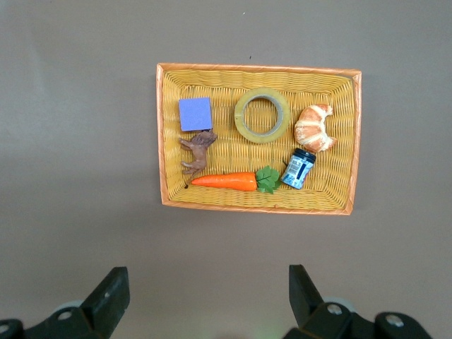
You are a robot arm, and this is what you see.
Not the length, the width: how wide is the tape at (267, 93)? 4.3 inches
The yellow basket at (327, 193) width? 15.5 inches
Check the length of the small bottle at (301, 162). 3.0 inches
